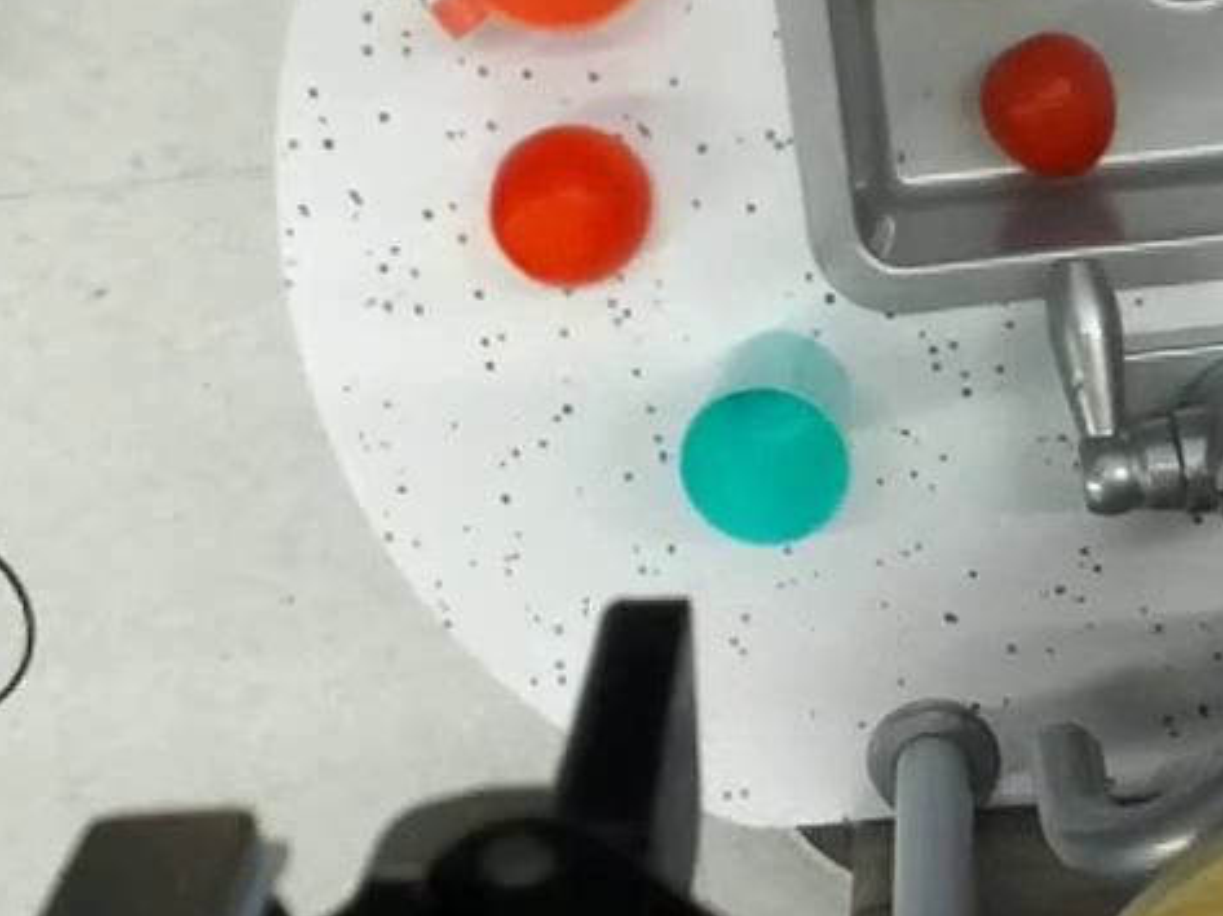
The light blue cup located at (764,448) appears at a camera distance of 20.4 in.
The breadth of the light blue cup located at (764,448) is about 1.8 in.
